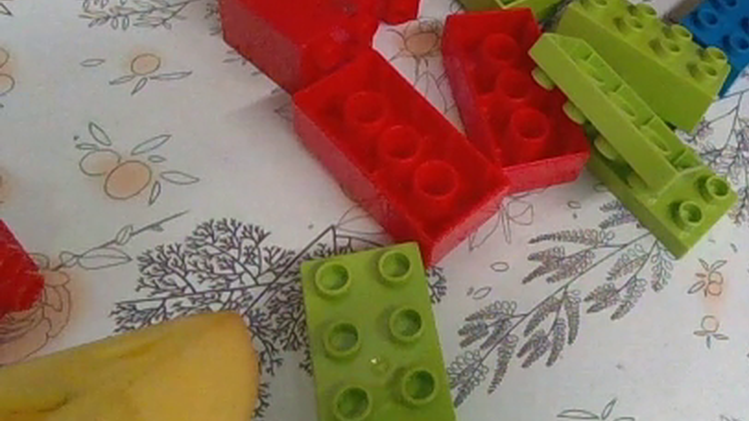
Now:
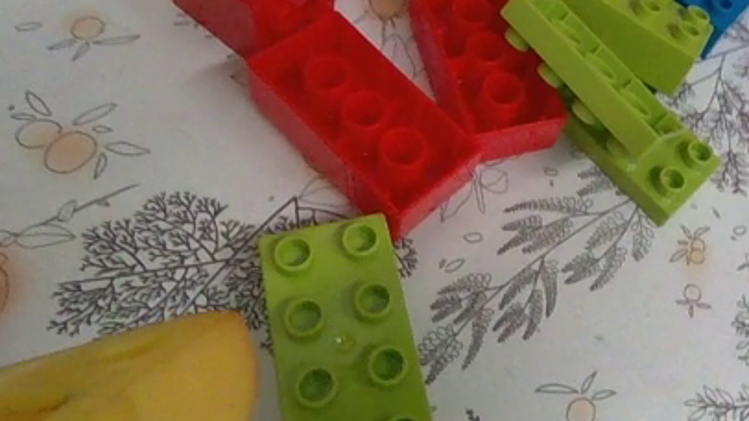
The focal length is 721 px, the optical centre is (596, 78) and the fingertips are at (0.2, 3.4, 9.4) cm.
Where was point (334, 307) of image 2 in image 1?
[370, 330]
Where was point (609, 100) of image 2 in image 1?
[630, 137]
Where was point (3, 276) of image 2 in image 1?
[66, 295]
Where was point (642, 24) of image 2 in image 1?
[662, 64]
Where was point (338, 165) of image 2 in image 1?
[374, 195]
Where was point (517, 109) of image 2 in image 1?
[543, 144]
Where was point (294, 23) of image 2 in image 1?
[335, 60]
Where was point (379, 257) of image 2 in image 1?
[411, 283]
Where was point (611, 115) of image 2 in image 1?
[632, 151]
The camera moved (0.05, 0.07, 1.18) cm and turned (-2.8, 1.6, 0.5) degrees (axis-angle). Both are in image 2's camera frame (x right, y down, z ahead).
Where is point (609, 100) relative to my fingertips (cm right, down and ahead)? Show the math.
In image 1: (630, 137)
Lens distortion: small
With the camera's turn undone = (630, 137) rotated by (2.8, -1.6, -0.5) degrees = (610, 101)
Disparity in x = 610 − 609 = 1 px, too small to triangulate
Depth by eye ≈ 21.1 cm
Right of the camera = (x − centre x) × depth ÷ focal length = (609 − 596) × 21.1 ÷ 721 = 0.4 cm
Down from the camera = (y − centre y) × depth ÷ focal length = (100 − 78) × 21.1 ÷ 721 = 0.6 cm
From the fingertips = (right, down, depth) − fingertips = (0.4, 0.6, 21.1) − (0.2, 3.4, 9.4) = (0.2, -2.8, 11.7) cm
If I closed now, would that point be between the fingertips? no
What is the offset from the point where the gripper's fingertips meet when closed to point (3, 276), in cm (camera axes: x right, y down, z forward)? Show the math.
In image 1: (66, 295)
Lens distortion: small
With the camera's turn undone = (66, 295) rotated by (2.8, -1.6, -0.5) degrees = (44, 266)
Disparity in x = 44 − 3 = 41 px
Pixels from centre = 44 − 596 = -552 px
Depth = (focal length × move right − pixels from centre × move ahead) ÷ disparity = (721 × 0.05 − (-552) × 1.18) ÷ 41 = (36.05 − (-651.36)) ÷ 41 = 687.41 ÷ 41 = 16.8 cm
Right of the camera ≈ -14.0 cm
Down from the camera ≈ 4.7 cm
From the fingertips = (right, down, depth) − fingertips = (-14.0, 4.7, 16.8) − (0.2, 3.4, 9.4) = (-14.2, 1.3, 7.4) cm
If I closed now, would that point be between the fingertips? no
